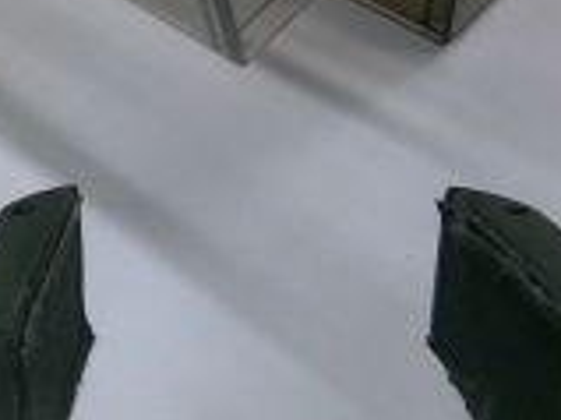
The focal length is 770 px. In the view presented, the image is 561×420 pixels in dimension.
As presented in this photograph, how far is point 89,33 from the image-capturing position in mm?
253

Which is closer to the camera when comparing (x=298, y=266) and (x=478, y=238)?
(x=478, y=238)

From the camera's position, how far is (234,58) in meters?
0.156

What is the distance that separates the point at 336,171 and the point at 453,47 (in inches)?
2.23

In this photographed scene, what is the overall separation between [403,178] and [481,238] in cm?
12.4

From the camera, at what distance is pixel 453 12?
227mm

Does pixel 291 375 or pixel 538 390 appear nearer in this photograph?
pixel 538 390

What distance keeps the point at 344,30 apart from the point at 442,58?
0.032 meters

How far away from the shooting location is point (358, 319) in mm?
196

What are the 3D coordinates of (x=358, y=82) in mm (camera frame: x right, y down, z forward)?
(23, -38, 234)

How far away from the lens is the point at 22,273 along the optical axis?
7.8 cm

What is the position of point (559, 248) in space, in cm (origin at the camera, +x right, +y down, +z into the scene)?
(3.0, 0.4, 8.8)

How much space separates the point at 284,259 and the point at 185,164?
0.141ft

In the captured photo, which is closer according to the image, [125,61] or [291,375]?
[291,375]

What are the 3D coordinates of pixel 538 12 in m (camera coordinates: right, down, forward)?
(0.078, -0.061, 0.244)

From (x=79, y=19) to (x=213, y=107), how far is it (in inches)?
2.51

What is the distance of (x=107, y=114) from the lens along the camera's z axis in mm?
234

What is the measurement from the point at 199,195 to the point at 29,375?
147mm

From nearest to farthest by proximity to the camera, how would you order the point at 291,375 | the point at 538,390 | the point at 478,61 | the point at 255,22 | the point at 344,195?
the point at 538,390
the point at 255,22
the point at 291,375
the point at 344,195
the point at 478,61

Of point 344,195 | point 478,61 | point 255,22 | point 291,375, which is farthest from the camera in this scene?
point 478,61

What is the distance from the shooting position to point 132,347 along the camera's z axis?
0.194m

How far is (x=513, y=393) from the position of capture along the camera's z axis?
0.087 metres

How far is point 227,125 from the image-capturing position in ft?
0.752
